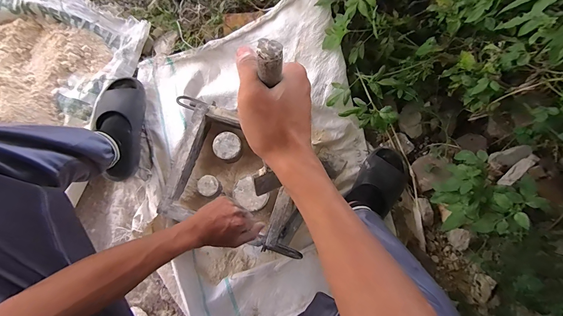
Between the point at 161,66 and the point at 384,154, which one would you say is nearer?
the point at 384,154

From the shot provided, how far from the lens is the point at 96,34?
0.787 m

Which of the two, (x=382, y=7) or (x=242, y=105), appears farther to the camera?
(x=382, y=7)

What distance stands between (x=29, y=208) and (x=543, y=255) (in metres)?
0.949

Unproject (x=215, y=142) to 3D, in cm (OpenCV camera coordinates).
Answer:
(-13.7, -3.2, 61.5)

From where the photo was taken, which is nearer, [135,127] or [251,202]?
[251,202]

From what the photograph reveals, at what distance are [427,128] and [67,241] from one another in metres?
0.727

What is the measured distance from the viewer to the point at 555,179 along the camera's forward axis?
0.562 metres

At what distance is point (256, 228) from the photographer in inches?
19.50

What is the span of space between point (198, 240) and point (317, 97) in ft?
1.285

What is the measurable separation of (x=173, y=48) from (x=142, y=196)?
38.3cm

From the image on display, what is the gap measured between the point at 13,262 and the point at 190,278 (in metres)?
0.365

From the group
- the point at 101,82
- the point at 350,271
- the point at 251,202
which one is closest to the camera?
the point at 350,271

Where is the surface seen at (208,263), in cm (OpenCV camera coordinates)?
(-16.7, 24.0, 66.8)

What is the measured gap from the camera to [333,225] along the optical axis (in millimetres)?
218

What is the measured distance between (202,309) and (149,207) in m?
0.252

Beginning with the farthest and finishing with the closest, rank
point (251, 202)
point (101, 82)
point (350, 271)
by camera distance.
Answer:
point (101, 82), point (251, 202), point (350, 271)

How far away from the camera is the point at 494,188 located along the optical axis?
1.560 ft

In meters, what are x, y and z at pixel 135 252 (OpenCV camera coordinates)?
(-0.183, 0.118, 0.370)

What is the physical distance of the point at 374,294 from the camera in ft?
0.651

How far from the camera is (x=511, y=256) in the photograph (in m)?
0.646

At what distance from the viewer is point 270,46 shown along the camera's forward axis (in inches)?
8.15

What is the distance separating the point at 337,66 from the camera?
62.6cm
